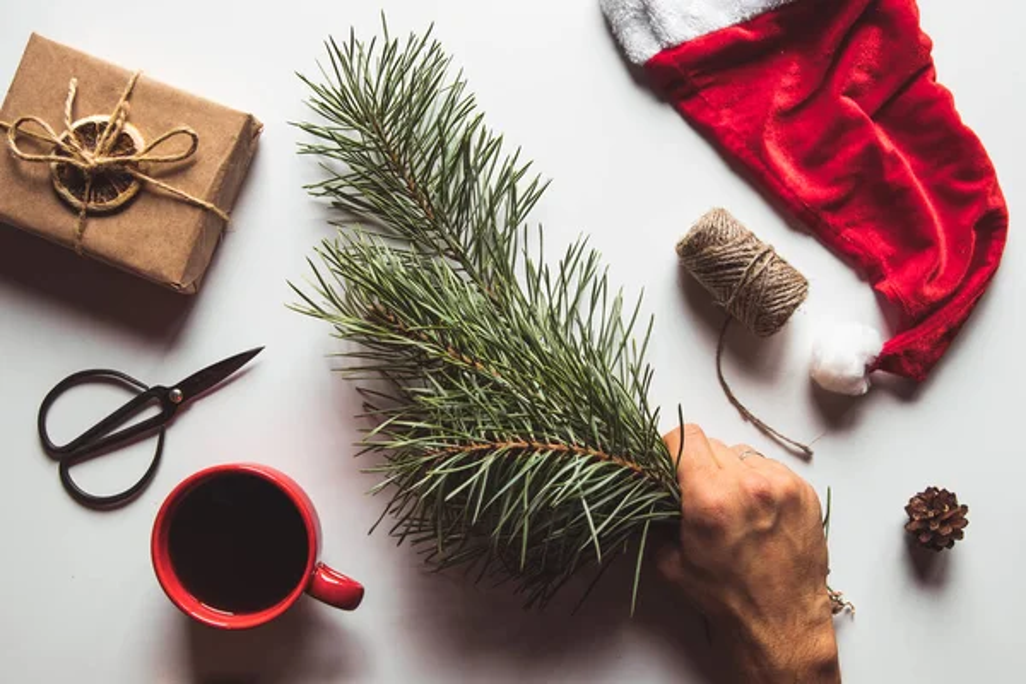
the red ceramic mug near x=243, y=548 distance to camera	75.1 cm
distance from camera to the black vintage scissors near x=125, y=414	79.6 cm
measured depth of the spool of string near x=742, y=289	76.3 cm
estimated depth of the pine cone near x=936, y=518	78.3 cm
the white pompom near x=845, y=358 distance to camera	77.2 cm
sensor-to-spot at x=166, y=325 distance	79.9 cm
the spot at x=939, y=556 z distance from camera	80.2 cm
